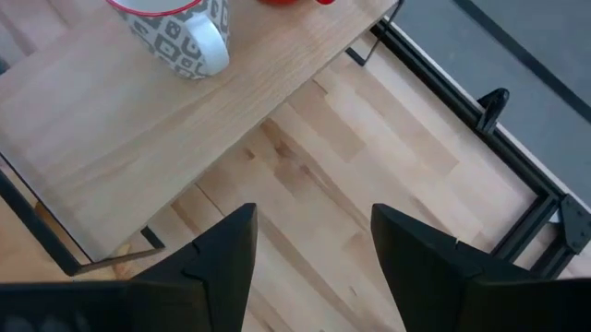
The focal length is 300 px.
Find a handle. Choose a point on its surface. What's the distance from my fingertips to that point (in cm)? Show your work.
Where the fingertips would meet: at (324, 218), depth ≈ 10.9 cm
Handle: at (204, 32), depth ≈ 19.7 cm
Forward = object depth - fingertip depth = 19.7 - 10.9 = 8.8 cm
Right of the fingertips ≈ -7.0 cm
Down from the fingertips ≈ -10.7 cm
Straight-line distance = √(forward² + right² + down²) = √(8.8² + (-7.0)² + (-10.7)²) = 15.5 cm
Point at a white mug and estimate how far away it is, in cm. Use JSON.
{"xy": [179, 27], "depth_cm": 20.0}
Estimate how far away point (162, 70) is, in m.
0.285
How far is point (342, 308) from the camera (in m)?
0.395
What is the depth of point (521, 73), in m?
1.535
